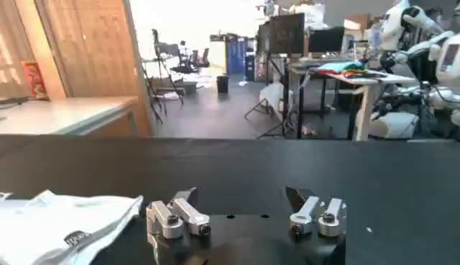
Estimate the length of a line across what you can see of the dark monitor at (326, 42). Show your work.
Actual size: about 36.7 cm
Edges: (326, 29), (326, 52)
Size in pixels = 52 - 29 = 23 px
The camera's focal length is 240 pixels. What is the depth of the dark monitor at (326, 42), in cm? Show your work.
Distance from the camera = focal length * actual size / size in pixels = 240 * 36.7 / 23 = 383.0 cm
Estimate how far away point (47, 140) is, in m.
0.701
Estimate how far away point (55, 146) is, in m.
0.658
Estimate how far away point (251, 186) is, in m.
0.430
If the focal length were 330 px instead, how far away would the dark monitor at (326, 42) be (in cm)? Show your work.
Distance from the camera = focal length * actual size / size in pixels = 330 * 36.7 / 23 = 526.6 cm
